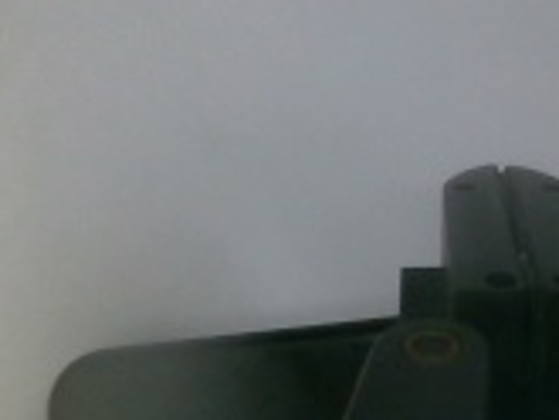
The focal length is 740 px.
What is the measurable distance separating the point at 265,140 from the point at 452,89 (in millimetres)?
49

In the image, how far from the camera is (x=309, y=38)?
188 mm

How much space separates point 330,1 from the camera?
188 millimetres

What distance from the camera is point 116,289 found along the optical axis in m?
0.199

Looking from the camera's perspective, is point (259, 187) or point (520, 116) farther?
point (259, 187)

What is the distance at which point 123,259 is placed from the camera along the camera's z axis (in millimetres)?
200

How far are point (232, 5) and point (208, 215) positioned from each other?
0.056 meters

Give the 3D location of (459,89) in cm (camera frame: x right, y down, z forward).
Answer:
(4.3, -2.9, 17.1)

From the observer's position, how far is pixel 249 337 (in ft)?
0.568

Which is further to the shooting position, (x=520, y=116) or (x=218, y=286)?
(x=218, y=286)

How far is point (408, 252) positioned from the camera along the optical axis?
17.1 cm

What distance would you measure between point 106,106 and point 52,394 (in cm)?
7.4

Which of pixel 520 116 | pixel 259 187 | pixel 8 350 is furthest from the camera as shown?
pixel 8 350

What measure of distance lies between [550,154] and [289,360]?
7.5 cm

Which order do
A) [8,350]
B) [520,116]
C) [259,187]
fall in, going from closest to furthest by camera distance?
[520,116], [259,187], [8,350]

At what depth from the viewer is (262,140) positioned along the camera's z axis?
19.0 cm

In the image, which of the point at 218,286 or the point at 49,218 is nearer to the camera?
the point at 218,286

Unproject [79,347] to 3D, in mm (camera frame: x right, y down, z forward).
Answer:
(-48, 34, 201)

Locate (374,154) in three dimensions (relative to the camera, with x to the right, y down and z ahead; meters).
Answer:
(0.023, -0.014, 0.177)

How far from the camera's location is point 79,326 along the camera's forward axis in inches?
7.94

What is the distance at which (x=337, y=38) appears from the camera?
186 mm

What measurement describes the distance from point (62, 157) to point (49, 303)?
38 mm

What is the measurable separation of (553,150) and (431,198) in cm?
3.0
